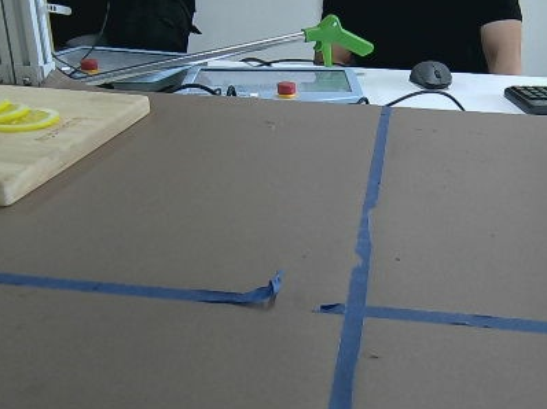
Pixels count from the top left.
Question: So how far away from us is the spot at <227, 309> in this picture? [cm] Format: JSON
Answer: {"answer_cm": 32.5}

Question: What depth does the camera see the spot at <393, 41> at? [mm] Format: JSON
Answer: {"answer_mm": 1551}

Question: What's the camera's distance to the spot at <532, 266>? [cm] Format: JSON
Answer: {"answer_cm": 36.2}

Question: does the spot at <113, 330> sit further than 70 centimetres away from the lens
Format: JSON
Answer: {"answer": false}

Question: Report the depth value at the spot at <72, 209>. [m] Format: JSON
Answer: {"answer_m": 0.437}

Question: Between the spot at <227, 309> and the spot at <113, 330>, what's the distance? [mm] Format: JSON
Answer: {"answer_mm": 56}

